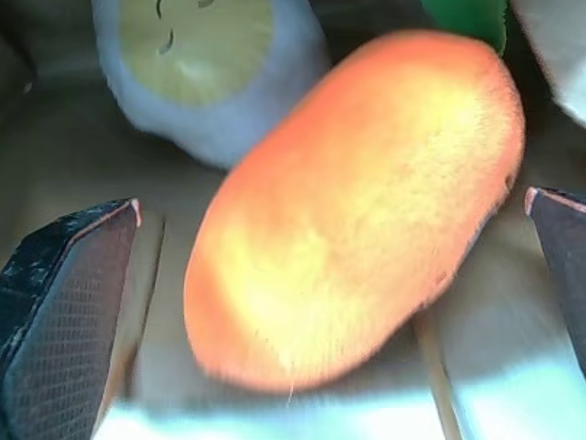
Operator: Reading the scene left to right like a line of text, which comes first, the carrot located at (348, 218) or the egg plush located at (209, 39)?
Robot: the egg plush
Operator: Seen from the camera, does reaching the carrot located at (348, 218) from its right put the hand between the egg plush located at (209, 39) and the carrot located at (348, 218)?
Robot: no
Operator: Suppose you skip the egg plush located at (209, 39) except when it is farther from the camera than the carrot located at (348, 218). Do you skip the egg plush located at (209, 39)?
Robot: no
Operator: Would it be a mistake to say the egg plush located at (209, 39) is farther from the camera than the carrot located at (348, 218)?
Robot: no
